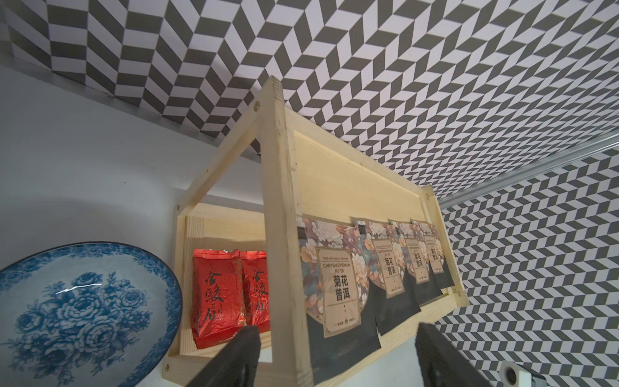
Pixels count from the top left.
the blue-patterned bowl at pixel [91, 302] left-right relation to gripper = Left
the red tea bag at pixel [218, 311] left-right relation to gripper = Left
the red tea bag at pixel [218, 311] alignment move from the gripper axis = Left by 13.5 centimeters and down by 13.9 centimeters
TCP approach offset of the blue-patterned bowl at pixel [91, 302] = 8.1 centimeters
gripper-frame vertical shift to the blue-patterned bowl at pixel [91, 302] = Down by 7.7 centimeters
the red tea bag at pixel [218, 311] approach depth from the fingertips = 12.1 centimeters
